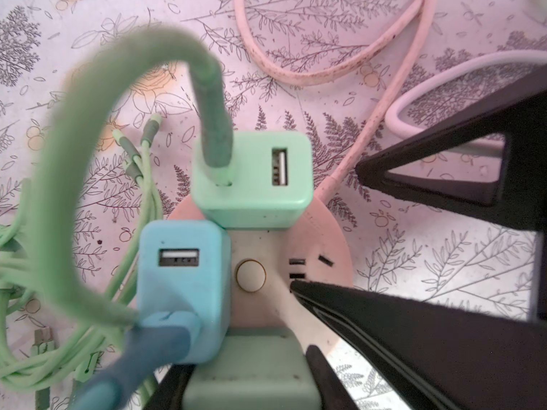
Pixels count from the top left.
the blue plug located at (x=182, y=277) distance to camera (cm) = 7
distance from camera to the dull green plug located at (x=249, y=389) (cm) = 7
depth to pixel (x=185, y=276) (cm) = 7
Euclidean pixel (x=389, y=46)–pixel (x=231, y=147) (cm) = 16
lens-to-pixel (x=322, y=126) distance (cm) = 16
